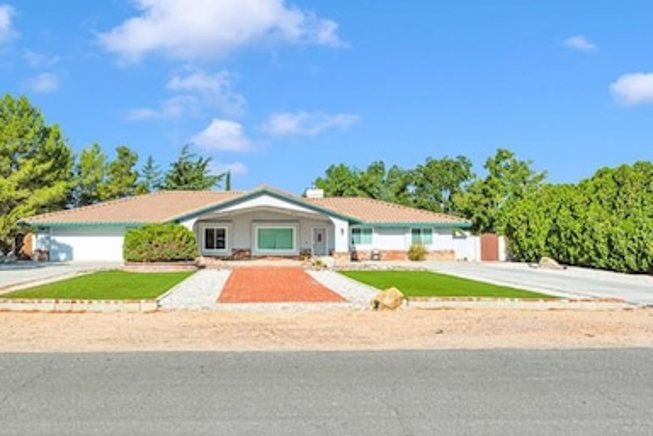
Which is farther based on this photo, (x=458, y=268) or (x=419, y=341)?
(x=458, y=268)

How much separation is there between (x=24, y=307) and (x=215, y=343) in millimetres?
6269

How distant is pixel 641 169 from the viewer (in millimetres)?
31136

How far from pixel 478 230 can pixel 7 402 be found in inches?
1777

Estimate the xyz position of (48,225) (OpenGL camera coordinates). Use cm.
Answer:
(-1594, -45, -3590)

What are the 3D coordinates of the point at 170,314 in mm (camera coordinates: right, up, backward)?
(-3267, -2019, -13422)

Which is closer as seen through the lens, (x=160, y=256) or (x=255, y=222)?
(x=160, y=256)

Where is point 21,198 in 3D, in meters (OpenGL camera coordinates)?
(-18.75, 1.19, -38.26)

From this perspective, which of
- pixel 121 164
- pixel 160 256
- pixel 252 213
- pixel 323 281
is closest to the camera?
pixel 323 281

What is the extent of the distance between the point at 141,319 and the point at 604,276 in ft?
68.7

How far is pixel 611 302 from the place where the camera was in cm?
1555

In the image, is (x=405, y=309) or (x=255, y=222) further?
(x=255, y=222)

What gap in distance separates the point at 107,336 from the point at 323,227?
28.0m

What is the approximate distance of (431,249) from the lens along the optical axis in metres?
41.7

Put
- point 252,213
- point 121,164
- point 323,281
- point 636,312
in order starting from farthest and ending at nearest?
point 121,164, point 252,213, point 323,281, point 636,312

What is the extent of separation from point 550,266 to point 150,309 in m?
24.3

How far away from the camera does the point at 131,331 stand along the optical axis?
11.0m

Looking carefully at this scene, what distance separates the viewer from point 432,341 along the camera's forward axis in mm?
10359

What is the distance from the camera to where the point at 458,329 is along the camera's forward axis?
38.6 feet

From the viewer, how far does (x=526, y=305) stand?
50.6 ft

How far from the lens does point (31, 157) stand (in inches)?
1592

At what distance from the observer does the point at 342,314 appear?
45.5ft

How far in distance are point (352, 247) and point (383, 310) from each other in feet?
85.1
